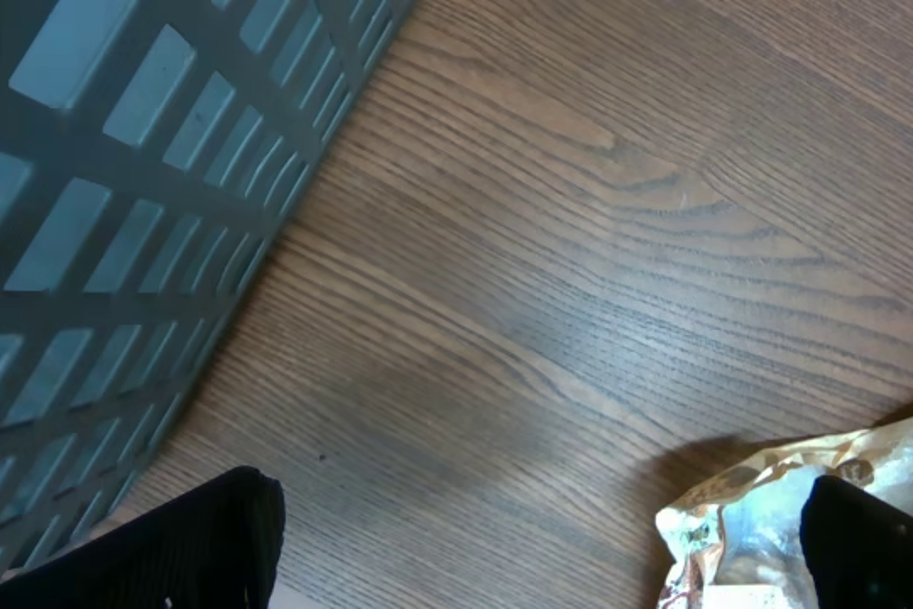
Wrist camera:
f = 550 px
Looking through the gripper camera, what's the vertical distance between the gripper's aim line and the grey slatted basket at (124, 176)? 43 mm up.
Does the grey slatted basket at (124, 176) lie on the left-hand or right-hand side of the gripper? Left.
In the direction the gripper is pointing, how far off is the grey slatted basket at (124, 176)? 59 mm.
